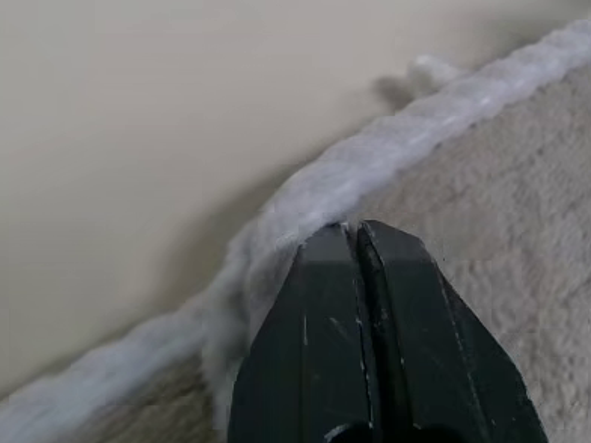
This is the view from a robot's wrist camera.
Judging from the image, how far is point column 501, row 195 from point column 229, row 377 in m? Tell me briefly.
The estimated distance from point column 229, row 377 to point column 501, row 195 is 0.061 m.
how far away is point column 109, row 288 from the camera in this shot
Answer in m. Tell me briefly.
Point column 109, row 288 sits 0.096 m from the camera.
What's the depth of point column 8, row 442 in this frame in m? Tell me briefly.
The distance between the lens and point column 8, row 442 is 0.081 m.
